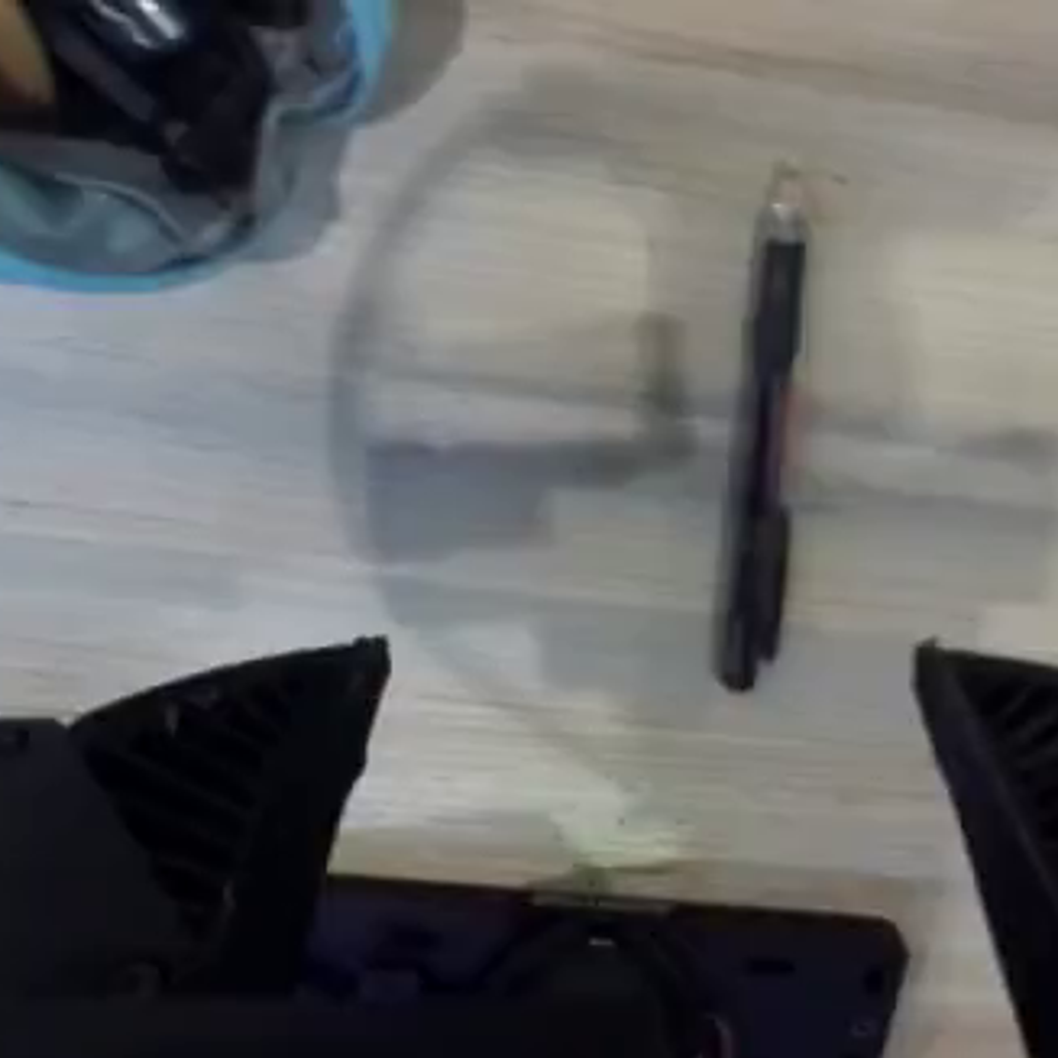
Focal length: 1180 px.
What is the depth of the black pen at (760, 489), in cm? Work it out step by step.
Physical size ≈ 14.4 cm
Endpoints: (742, 691), (790, 173)
Apparent size = √((790 − 742)² + (691 − 173)²) = 520 px
Distance from the camera = focal length × physical size / apparent size = 1180 × 14.4 / 520 = 32.7 cm
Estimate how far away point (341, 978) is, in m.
0.361
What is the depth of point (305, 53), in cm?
25.9
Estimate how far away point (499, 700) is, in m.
0.350
